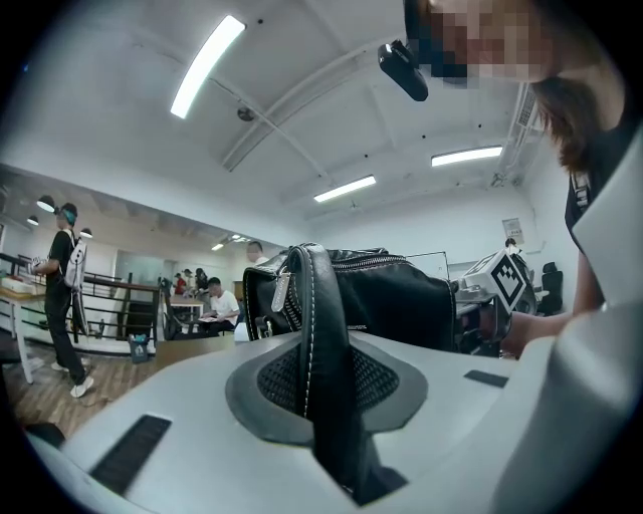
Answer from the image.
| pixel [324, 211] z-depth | 4.163 metres |
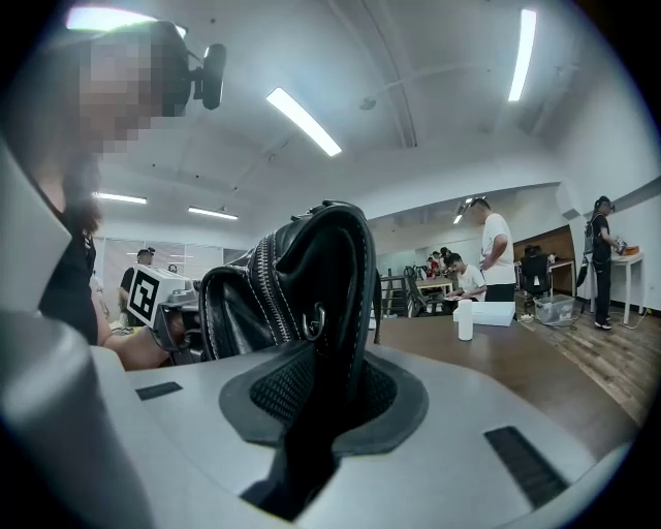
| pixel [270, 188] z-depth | 3.947 metres |
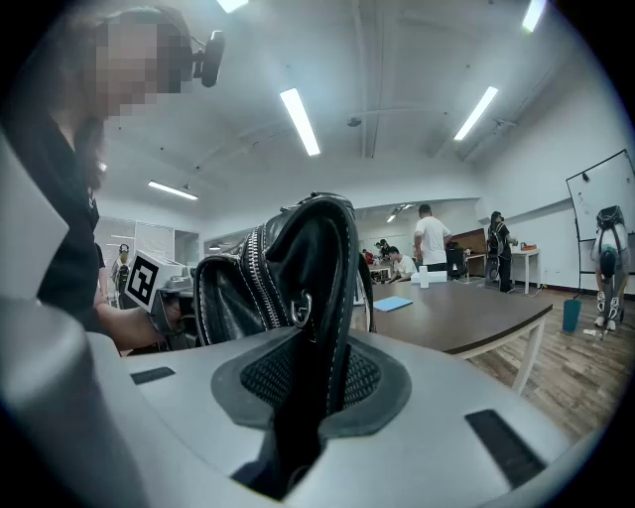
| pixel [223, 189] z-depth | 4.056 metres |
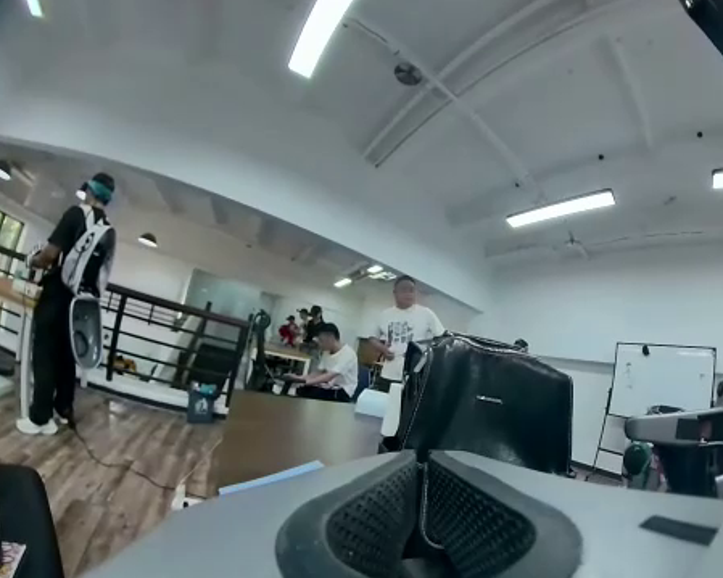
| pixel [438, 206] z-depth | 3.765 metres |
